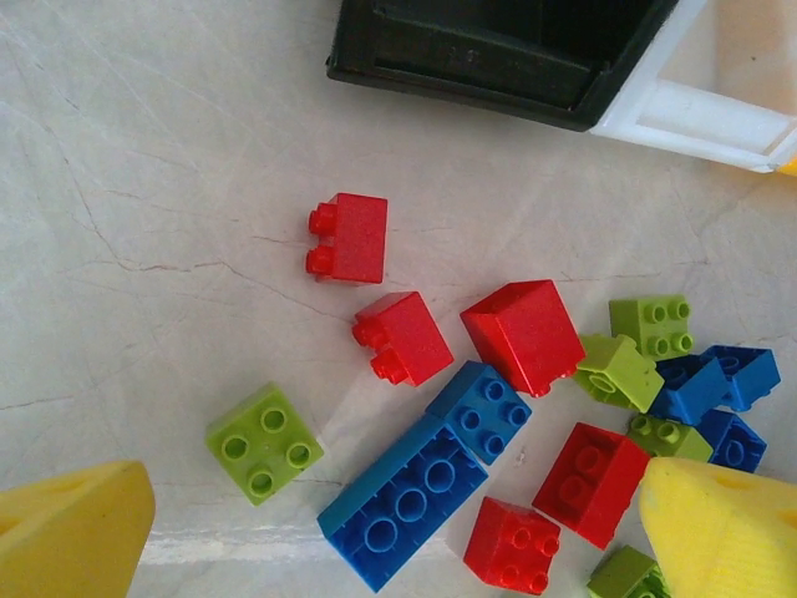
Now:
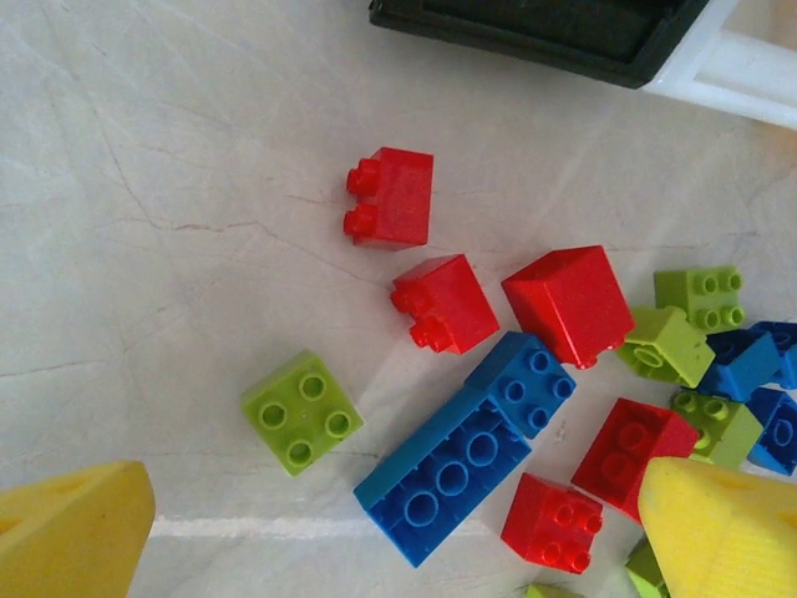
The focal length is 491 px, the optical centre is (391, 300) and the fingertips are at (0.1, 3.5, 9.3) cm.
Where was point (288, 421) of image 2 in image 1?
[249, 453]
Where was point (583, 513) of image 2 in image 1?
[540, 536]
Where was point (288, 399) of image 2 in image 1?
[250, 432]
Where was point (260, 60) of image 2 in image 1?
[226, 110]
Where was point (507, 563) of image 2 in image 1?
[470, 586]
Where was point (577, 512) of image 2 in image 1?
[534, 535]
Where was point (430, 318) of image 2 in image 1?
[387, 351]
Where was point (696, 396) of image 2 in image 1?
[651, 420]
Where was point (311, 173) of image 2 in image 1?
[276, 215]
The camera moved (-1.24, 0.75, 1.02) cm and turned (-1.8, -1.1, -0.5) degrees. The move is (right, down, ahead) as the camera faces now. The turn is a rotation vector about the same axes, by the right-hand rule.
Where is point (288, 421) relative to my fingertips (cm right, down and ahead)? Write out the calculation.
Same point in image 1: (249, 453)
Lens distortion: small
With the camera's turn undone = (249, 453) rotated by (1.8, 1.1, 0.5) degrees = (259, 434)
Disparity in x = 259 − 288 = -29 px
Pixels from centre = 259 − 391 = -132 px
Depth = (focal length × move right − pixels from centre × move ahead) / disparity = (491 × (-1.24) − (-132) × 1.02) / (-29) = (-608.84 − (-134.64)) / (-29) = -474.2 / (-29) = 16.4 cm
Right of the camera = (x − centre x) × depth / focal length = (288 − 391) × 16.4 / 491 = -3.4 cm
Down from the camera = (y − centre y) × depth / focal length = (421 − 300) × 16.4 / 491 = 4.0 cm
From the fingertips = (right, down, depth) − fingertips = (-3.4, 4.0, 16.4) − (0.1, 3.5, 9.3) = (-3.5, 0.5, 7.1) cm
Would the fingertips close on that exact spot? no
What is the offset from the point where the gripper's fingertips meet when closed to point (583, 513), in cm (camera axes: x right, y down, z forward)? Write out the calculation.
Same point in image 1: (540, 536)
Lens distortion: small
With the camera's turn undone = (540, 536) rotated by (1.8, 1.1, 0.5) degrees = (546, 520)
Disparity in x = 546 − 583 = -37 px
Pixels from centre = 546 − 391 = 155 px
Depth = (focal length × move right − pixels from centre × move ahead) / disparity = (491 × (-1.24) − 155 × 1.02) / (-37) = (-608.84 − 158.1) / (-37) = -766.94 / (-37) = 20.7 cm
Right of the camera ≈ 8.2 cm
Down from the camera ≈ 9.1 cm
From the fingertips = (right, down, depth) − fingertips = (8.2, 9.1, 20.7) − (0.1, 3.5, 9.3) = (8.1, 5.6, 11.4) cm
Would the fingertips close on that exact spot? no
